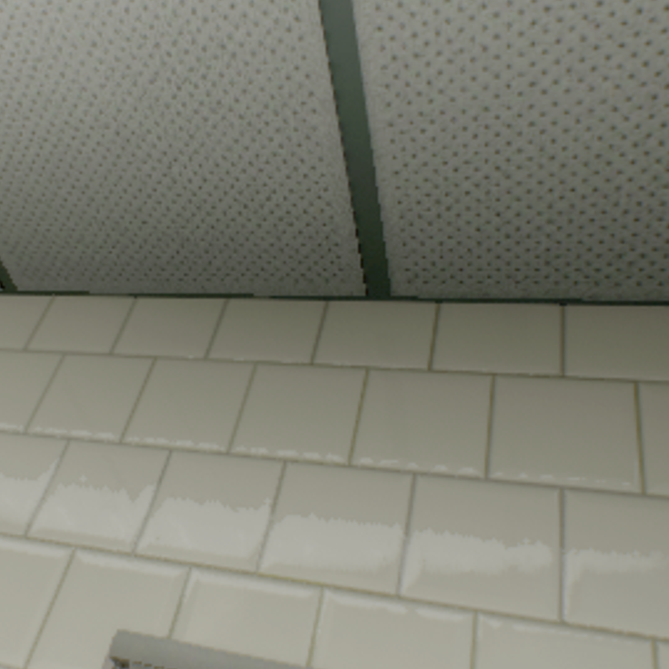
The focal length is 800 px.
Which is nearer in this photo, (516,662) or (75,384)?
(516,662)

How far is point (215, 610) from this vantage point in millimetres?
1396

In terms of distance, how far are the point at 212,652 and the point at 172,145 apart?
3.20 ft

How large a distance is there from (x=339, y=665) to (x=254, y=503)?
0.35 metres

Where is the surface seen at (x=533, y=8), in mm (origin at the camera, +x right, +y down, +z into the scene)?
(295, -508, 1315)

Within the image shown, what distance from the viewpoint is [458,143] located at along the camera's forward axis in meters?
1.51

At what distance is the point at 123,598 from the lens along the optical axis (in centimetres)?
143

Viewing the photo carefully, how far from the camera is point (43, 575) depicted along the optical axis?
1.48 meters

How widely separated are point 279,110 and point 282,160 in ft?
0.38

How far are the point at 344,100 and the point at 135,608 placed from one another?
1009mm

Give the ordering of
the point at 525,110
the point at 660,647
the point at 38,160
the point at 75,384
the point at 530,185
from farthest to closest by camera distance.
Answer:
1. the point at 75,384
2. the point at 38,160
3. the point at 530,185
4. the point at 525,110
5. the point at 660,647

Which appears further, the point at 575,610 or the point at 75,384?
the point at 75,384

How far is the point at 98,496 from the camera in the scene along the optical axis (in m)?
1.59

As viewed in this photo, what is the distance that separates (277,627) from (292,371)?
1.89ft

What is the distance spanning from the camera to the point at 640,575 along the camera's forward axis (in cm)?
137

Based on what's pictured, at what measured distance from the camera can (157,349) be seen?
186 cm

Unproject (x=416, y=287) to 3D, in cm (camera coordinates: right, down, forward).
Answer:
(16, -10, 180)

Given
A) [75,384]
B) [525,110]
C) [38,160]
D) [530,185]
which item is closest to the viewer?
[525,110]

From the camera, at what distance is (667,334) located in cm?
170

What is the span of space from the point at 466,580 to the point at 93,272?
114 centimetres

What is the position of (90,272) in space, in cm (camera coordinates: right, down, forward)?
(-63, -16, 194)

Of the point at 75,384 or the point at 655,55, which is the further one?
the point at 75,384

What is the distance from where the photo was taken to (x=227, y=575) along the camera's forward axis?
4.72 feet
